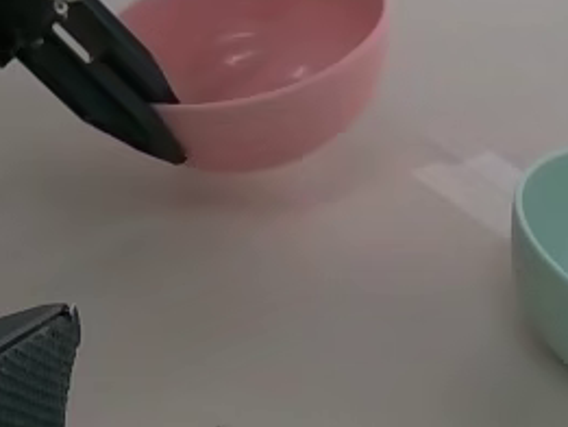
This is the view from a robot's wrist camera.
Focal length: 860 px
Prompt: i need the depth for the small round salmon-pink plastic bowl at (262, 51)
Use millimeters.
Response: 417 millimetres

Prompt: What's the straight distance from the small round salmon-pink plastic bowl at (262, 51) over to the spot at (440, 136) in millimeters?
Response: 112 millimetres

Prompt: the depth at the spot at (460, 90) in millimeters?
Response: 515 millimetres

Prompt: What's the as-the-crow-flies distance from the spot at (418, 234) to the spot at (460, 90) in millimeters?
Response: 159 millimetres

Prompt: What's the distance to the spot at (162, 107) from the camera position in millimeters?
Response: 340 millimetres

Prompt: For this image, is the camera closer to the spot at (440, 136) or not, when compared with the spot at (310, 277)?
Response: nope

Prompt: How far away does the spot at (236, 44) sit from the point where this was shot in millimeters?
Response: 417 millimetres

